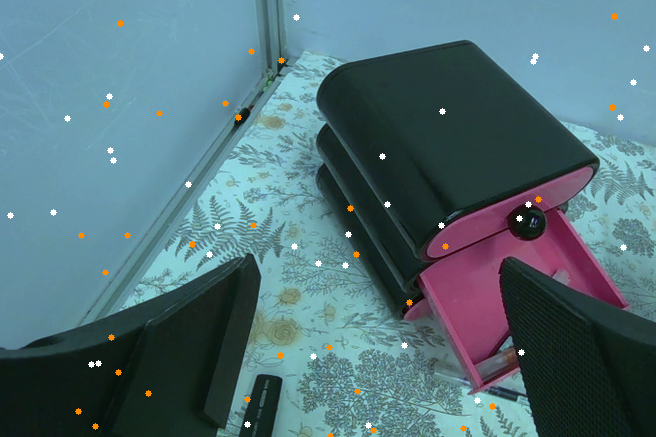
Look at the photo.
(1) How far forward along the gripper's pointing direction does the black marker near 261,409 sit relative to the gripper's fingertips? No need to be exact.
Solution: In the gripper's forward direction, the gap from the tips to the black marker near 261,409 measures 16 mm.
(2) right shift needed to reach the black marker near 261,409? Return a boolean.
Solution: False
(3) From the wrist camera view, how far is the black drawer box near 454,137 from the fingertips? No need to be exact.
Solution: The black drawer box near 454,137 lies roughly 221 mm from the fingertips.
